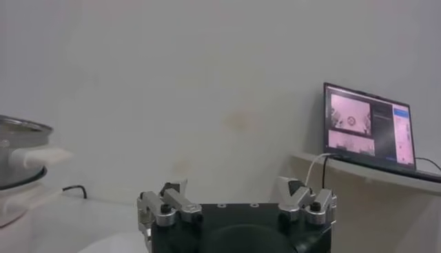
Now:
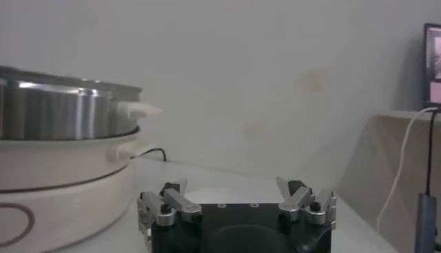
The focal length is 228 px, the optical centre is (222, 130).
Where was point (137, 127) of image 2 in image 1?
[42, 170]
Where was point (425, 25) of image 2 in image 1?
[324, 83]
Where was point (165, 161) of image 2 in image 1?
[84, 198]
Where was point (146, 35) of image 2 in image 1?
[74, 65]
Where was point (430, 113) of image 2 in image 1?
[324, 158]
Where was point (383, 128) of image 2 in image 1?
[296, 167]
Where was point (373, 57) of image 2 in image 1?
[287, 105]
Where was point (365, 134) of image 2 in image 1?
[282, 171]
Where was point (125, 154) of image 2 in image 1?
[16, 207]
